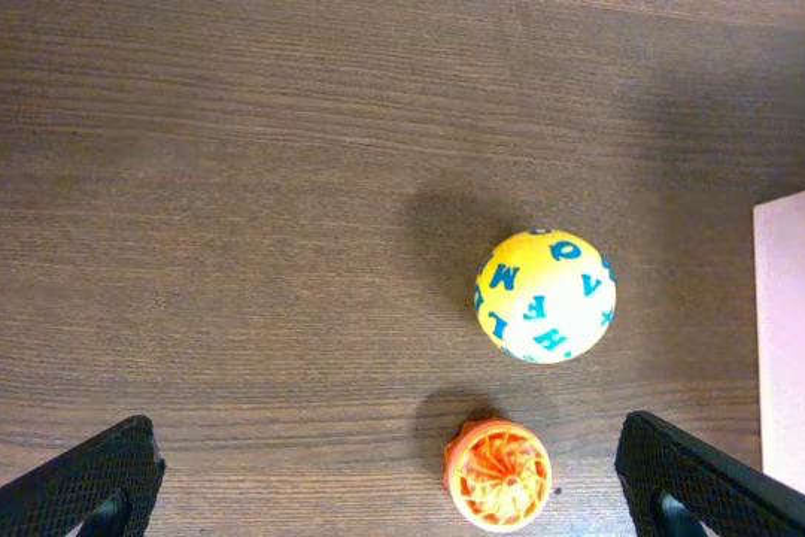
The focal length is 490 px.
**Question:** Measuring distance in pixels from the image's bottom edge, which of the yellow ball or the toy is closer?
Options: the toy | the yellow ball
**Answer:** the toy

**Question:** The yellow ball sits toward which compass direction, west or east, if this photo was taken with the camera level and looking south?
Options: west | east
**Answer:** west

